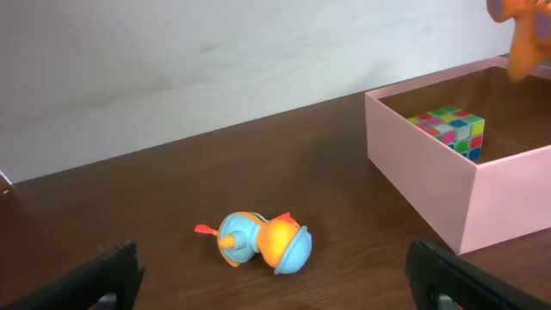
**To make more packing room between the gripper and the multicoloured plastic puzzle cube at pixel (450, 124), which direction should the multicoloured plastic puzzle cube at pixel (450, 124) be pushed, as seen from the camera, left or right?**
Right.

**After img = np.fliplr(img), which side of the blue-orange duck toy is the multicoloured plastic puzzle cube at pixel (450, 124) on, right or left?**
Left.

